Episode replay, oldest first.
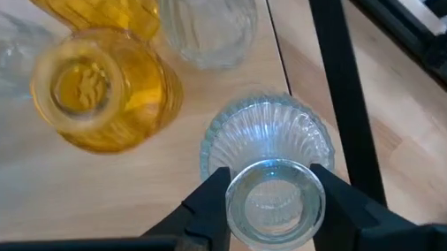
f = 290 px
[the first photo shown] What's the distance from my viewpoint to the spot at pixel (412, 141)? around 26.9 cm
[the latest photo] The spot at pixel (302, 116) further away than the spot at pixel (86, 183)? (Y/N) N
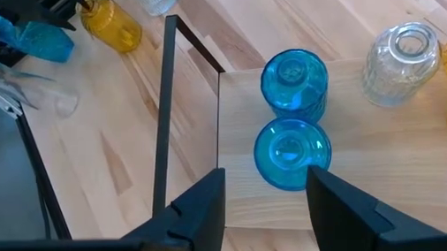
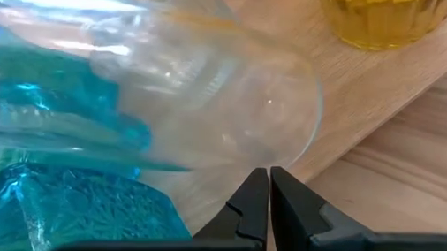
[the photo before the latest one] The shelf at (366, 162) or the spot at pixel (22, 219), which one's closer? the shelf at (366, 162)
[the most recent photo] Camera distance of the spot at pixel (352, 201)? around 17.5 cm
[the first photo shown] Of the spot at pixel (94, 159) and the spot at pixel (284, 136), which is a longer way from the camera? the spot at pixel (94, 159)
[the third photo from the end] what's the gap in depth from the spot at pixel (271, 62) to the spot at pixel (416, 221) around 4.3 cm
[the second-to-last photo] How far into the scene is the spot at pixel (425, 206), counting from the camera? around 28.0 cm
